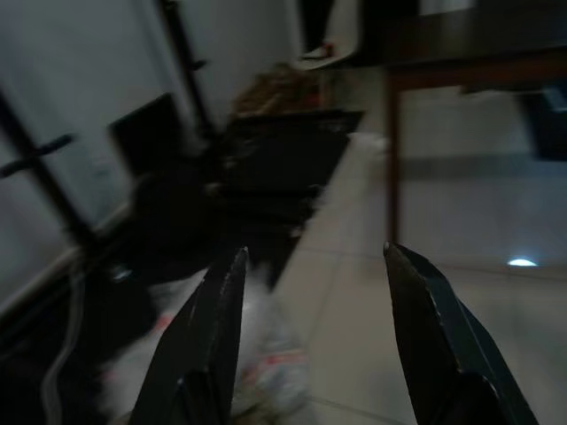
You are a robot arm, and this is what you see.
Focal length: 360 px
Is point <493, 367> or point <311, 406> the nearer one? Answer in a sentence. Point <493, 367> is the nearer one.
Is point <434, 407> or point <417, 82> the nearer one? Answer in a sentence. Point <434, 407> is the nearer one.
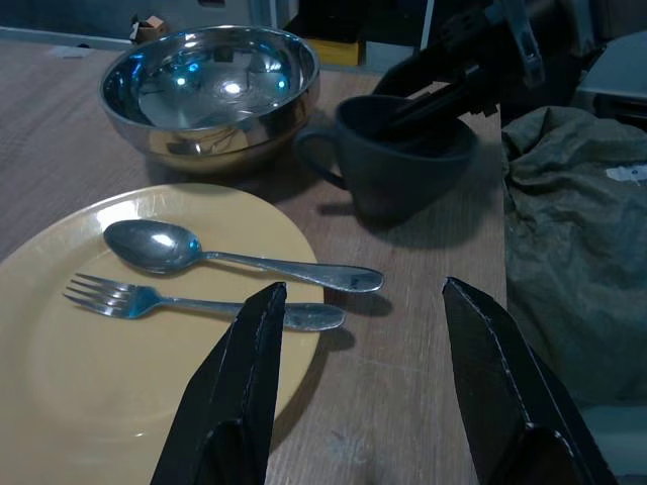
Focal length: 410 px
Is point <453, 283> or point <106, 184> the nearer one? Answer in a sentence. Point <453, 283> is the nearer one.
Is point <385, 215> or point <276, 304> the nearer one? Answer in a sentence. Point <276, 304> is the nearer one.
